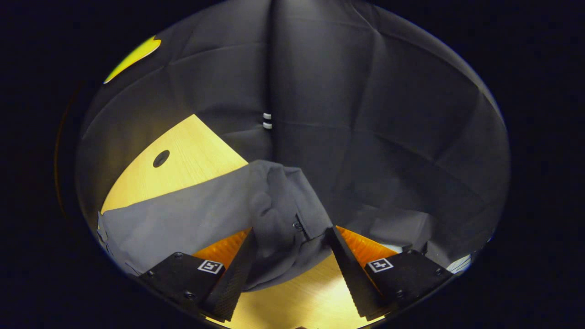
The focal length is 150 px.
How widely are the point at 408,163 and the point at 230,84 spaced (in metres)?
0.597

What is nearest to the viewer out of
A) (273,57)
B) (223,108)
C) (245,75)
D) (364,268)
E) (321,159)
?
(364,268)

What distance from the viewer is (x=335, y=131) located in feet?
1.299

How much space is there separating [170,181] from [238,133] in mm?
351

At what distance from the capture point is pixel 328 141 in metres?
0.429

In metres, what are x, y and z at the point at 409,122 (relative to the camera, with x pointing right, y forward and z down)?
(0.300, 0.273, -0.134)

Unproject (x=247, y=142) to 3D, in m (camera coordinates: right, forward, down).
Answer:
(-0.177, 0.544, -0.114)

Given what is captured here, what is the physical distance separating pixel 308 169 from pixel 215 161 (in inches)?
14.29

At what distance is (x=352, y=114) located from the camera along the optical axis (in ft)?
1.121

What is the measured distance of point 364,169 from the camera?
44.4 cm

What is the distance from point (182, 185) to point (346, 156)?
1.449 feet

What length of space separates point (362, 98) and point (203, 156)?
387 millimetres

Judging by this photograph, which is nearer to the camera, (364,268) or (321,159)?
(364,268)

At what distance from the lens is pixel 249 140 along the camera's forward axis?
1.779 feet

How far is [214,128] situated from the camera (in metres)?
0.433

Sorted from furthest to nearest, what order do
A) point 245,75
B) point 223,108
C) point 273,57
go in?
point 223,108 → point 245,75 → point 273,57

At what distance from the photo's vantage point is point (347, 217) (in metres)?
0.621

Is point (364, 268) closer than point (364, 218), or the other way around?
point (364, 268)

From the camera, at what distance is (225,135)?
1.578 ft

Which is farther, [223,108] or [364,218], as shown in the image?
[364,218]

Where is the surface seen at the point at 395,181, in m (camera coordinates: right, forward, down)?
(0.346, 0.411, 0.052)

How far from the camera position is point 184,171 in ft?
0.702

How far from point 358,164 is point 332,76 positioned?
31.4 cm
